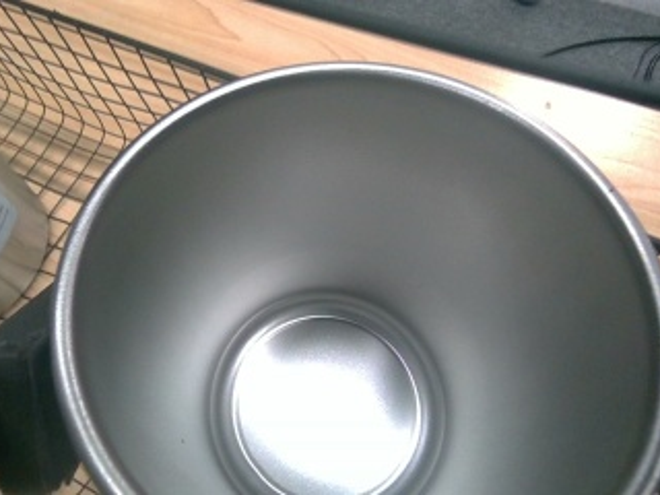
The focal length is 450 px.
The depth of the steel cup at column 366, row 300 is 12 centimetres.
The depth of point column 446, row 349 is 11 centimetres.
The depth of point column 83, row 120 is 23 centimetres.
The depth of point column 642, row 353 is 7 centimetres.
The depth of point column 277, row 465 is 10 centimetres.
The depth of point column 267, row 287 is 11 centimetres.
